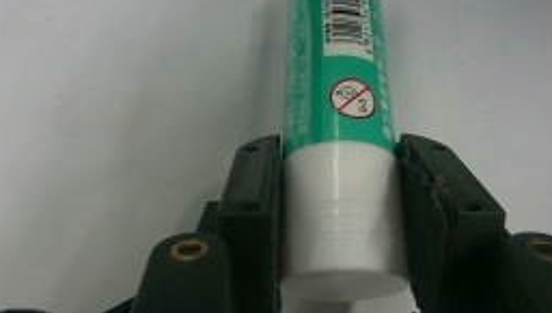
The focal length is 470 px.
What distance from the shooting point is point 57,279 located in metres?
0.120

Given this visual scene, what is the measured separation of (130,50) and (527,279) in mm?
133

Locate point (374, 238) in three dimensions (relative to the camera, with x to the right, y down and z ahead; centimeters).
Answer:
(1.6, 1.3, 7.4)

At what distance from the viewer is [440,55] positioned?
0.160 m

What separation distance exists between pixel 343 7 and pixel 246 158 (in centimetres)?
3.8

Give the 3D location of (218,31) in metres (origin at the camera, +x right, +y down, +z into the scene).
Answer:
(-0.019, -0.042, 0.159)

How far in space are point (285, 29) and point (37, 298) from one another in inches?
4.31

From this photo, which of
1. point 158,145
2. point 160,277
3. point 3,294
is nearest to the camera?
point 160,277

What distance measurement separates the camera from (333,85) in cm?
8.6

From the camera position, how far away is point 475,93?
15.3 centimetres

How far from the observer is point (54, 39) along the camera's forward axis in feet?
0.505

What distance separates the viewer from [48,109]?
142 mm

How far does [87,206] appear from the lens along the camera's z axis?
12.9cm

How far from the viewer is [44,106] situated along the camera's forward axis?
0.142m

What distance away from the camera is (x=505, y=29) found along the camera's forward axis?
0.167 metres

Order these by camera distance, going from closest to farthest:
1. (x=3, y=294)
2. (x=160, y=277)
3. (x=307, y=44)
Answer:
(x=160, y=277) < (x=307, y=44) < (x=3, y=294)

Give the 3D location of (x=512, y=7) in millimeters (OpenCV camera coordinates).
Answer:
(89, -56, 172)

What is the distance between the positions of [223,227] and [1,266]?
0.082 meters

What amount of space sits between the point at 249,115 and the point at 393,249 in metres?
0.079

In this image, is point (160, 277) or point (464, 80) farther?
point (464, 80)

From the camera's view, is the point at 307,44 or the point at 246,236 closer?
the point at 246,236

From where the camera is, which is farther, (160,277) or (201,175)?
(201,175)

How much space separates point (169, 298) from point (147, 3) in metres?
0.129
